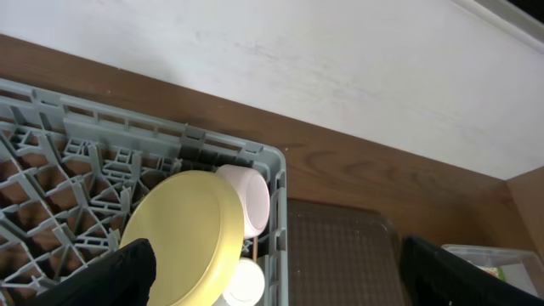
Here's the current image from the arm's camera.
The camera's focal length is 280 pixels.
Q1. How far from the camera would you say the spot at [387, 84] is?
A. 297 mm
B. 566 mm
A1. B

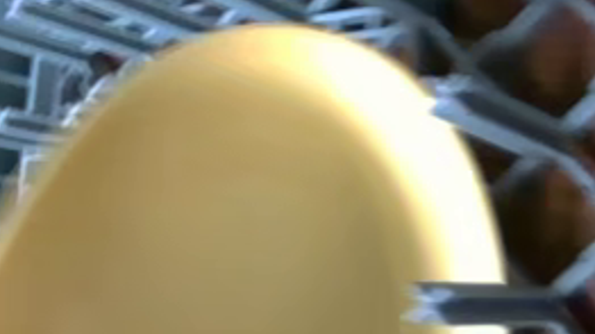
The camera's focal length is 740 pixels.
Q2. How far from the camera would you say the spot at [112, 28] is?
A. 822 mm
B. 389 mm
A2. B

